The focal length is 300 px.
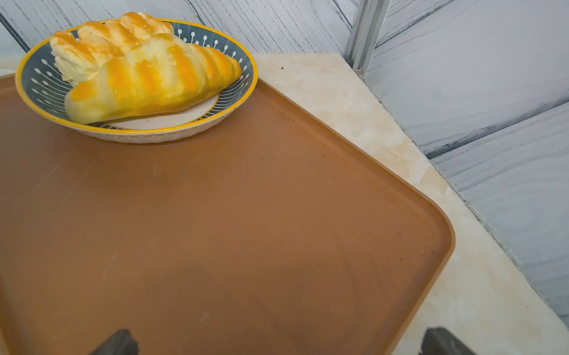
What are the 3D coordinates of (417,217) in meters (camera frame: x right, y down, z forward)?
(0.108, 0.030, 0.244)

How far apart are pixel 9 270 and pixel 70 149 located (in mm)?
97

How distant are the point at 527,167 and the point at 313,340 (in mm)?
256

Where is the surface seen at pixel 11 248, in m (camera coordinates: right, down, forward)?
(-0.167, 0.040, 0.182)

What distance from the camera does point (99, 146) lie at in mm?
246

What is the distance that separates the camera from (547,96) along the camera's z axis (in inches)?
10.32

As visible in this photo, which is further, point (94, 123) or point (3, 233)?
point (94, 123)

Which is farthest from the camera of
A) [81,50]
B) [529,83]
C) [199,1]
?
[199,1]

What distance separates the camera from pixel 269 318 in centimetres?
17.8

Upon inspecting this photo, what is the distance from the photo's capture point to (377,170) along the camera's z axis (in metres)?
0.270

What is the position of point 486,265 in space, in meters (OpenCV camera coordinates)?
(0.154, 0.062, 0.229)

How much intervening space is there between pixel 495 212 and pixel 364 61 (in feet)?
0.856

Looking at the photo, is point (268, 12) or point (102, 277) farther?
point (268, 12)

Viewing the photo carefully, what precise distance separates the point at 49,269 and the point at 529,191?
0.384 meters

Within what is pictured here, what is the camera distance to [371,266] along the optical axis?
21.0 cm

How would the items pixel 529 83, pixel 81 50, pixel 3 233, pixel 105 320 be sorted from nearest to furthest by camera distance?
pixel 105 320
pixel 3 233
pixel 81 50
pixel 529 83

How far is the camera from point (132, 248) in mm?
194

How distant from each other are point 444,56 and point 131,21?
0.344 m

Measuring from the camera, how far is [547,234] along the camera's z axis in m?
0.267

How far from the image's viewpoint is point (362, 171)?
271 mm

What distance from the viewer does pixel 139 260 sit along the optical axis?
189 millimetres

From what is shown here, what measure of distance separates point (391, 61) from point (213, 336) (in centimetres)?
40.2

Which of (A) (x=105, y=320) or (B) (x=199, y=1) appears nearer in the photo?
(A) (x=105, y=320)
